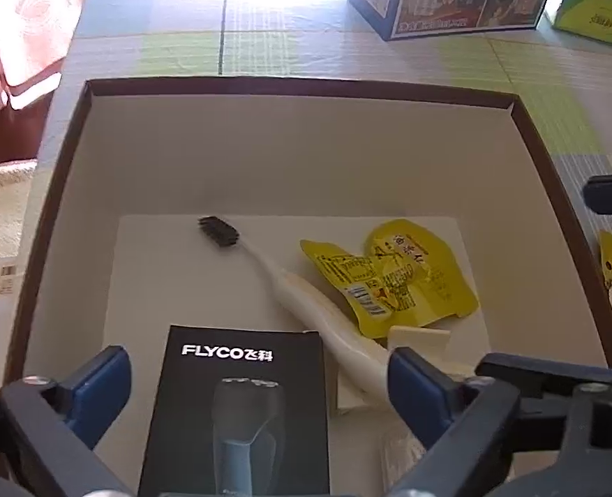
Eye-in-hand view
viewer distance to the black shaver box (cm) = 22
